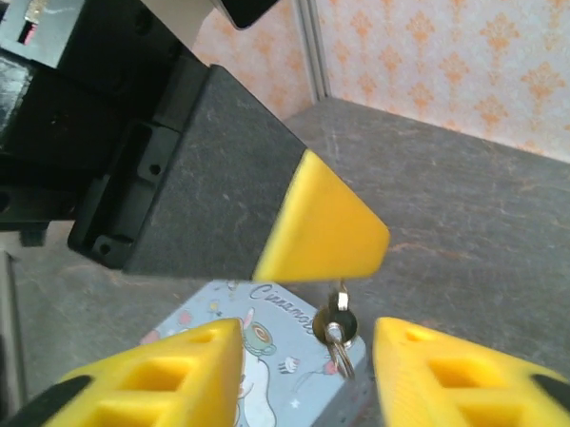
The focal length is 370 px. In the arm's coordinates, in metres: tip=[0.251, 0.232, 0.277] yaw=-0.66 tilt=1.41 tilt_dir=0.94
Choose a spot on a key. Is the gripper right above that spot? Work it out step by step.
Key: at (338, 324)
Where the gripper would land: below the picture
Offset right in the picture: about 0.005 m
Offset up in the picture: about 0.013 m
Picture right, in the arm's axes = (cos(yaw), sin(yaw)) = (cos(-0.66), sin(-0.66)) = (0.790, -0.613)
Picture up, in the arm's axes = (-sin(yaw), cos(yaw)) = (0.613, 0.790)
Move = offset right * picture right + offset up * picture up = 0.005 * (0.790, -0.613) + 0.013 * (0.613, 0.790) = (0.012, 0.007) m
Target = tip + move = (0.251, 0.232) + (0.012, 0.007) = (0.263, 0.239) m
Length of the move = sqrt(0.012^2 + 0.007^2) = 0.014 m
Lined up (within 0.02 m)? 0.014 < 0.02, so yes
